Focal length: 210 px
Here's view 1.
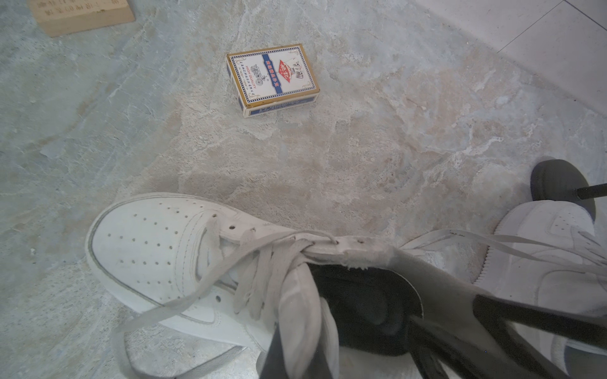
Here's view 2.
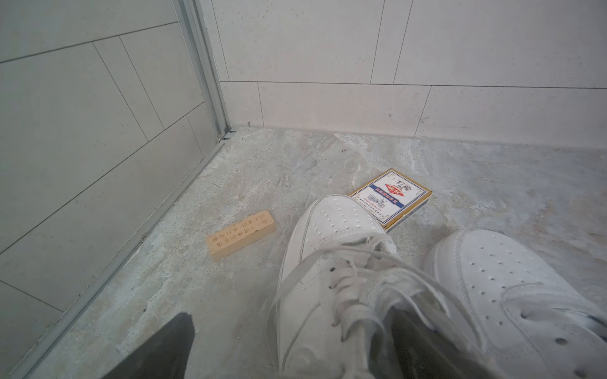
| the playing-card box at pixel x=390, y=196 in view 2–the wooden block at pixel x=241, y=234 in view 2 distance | 7 inches. |
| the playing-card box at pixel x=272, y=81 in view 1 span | 3 inches. |
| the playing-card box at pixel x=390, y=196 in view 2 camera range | 10 inches. |
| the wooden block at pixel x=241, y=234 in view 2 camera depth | 9 inches. |
